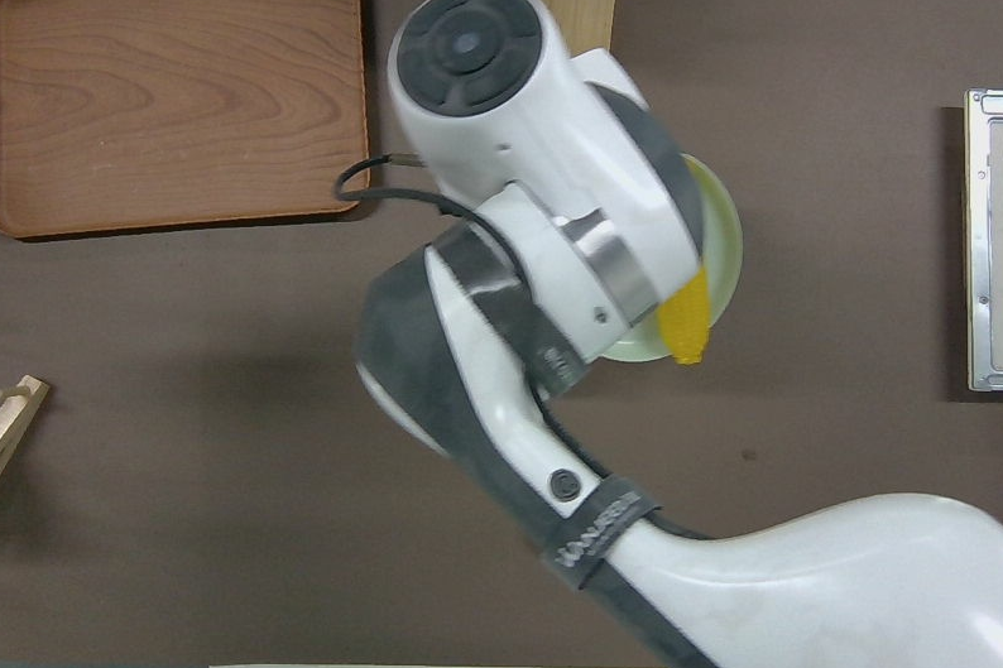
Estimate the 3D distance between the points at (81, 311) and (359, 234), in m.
0.279
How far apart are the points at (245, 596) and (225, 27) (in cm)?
55.6
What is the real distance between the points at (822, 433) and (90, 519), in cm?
70.5
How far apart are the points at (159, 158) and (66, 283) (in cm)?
15.1
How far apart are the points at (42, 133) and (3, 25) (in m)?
0.122
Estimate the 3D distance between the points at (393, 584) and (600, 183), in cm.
57.5
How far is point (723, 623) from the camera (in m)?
0.345
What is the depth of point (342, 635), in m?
0.818
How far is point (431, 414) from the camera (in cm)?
38.4
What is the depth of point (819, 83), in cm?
87.4
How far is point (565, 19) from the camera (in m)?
0.866
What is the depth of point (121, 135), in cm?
85.3
